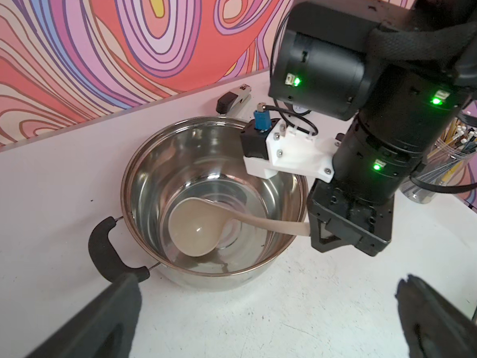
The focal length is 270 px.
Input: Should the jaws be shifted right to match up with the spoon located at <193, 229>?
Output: no
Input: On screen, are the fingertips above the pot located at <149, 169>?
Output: no
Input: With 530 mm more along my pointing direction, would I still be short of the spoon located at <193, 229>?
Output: no
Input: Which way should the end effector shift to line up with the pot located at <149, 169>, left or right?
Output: left
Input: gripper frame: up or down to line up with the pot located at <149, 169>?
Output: down
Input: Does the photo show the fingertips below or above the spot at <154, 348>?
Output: above
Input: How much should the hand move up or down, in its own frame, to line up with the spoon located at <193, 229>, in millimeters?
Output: down by 196 mm
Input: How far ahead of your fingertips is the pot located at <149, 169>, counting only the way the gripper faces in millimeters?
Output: approx. 284 mm
